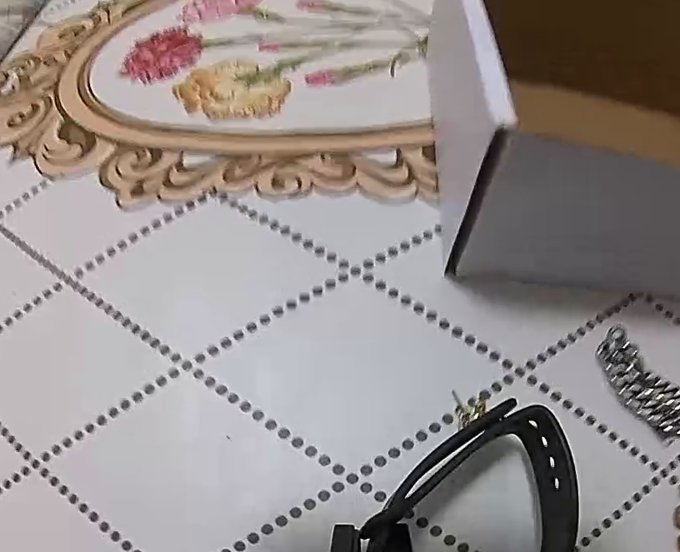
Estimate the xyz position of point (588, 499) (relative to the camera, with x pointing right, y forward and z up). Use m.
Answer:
(0.077, 0.133, -0.066)

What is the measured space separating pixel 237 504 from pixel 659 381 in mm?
146

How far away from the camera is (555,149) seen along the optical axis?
11.1 cm

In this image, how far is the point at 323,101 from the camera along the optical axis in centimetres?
21.0

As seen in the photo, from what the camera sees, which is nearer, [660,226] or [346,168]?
[660,226]

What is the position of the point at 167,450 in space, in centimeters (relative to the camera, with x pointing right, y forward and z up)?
(-5.3, 14.1, -5.0)

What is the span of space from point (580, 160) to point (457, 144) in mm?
46

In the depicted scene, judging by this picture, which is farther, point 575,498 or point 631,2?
point 631,2

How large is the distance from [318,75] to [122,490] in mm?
184

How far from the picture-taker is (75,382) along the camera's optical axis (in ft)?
0.499

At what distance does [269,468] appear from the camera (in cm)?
13.9

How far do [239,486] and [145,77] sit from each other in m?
0.194

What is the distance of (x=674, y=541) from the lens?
0.409 feet

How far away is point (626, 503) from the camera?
13.2 centimetres

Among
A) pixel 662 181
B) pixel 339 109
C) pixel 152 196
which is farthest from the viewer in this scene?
pixel 339 109

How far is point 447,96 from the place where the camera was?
0.166 metres

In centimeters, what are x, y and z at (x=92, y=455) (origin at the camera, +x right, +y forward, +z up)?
(-7.9, 14.0, -5.2)

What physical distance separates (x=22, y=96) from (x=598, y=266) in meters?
0.282

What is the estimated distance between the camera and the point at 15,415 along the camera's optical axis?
147 mm

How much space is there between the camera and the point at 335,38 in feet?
0.766

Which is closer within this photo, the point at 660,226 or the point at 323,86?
the point at 660,226

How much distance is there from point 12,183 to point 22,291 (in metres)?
0.063

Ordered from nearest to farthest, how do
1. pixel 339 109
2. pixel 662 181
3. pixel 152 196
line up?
pixel 662 181, pixel 152 196, pixel 339 109
